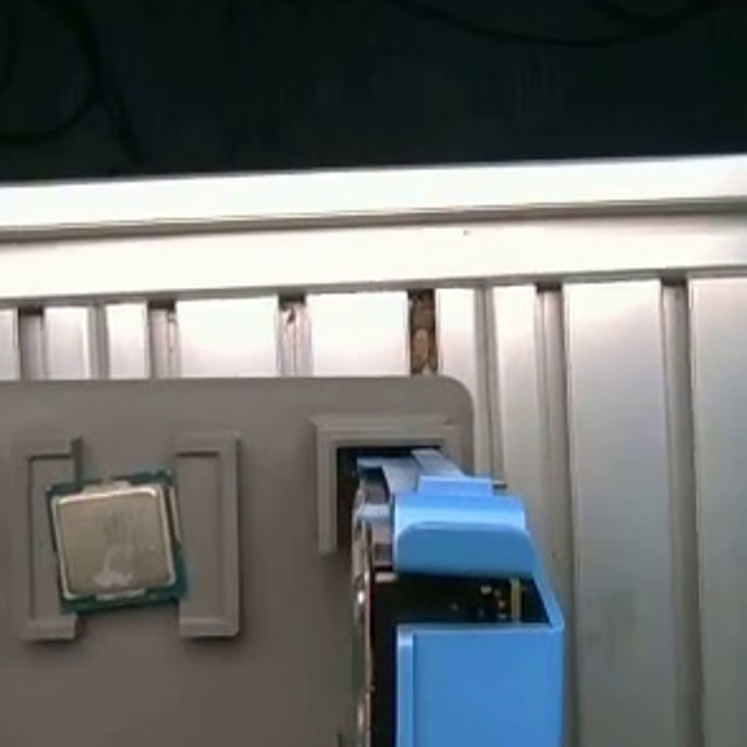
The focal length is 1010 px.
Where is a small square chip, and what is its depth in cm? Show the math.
Position in the image: (115, 538)
Opposite edges: (108, 478), (125, 604)
Apparent size = sqrt((125 - 108)**2 + (604 - 478)**2) = 127 px
Physical size ~ 3.7 cm
Distance from the camera = focal length * physical size / apparent size = 1010 * 3.7 / 127 = 29.4 cm
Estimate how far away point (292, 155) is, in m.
1.14
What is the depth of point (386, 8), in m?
1.13
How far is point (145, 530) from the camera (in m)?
0.29
